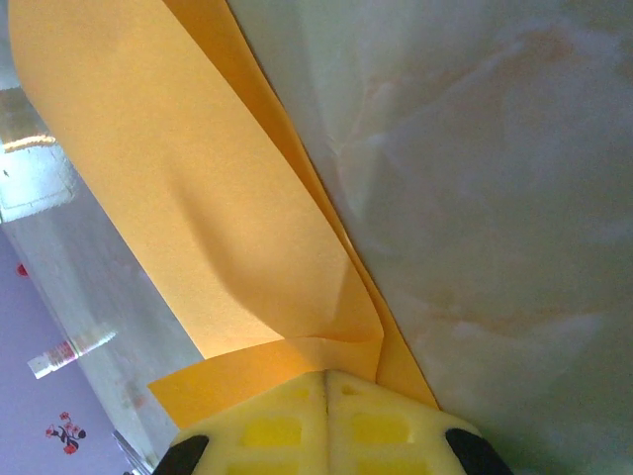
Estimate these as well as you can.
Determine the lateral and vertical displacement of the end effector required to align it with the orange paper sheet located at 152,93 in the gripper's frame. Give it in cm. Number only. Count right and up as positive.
(-4.2, 6.5)
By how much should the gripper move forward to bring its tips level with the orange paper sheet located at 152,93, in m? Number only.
0.028
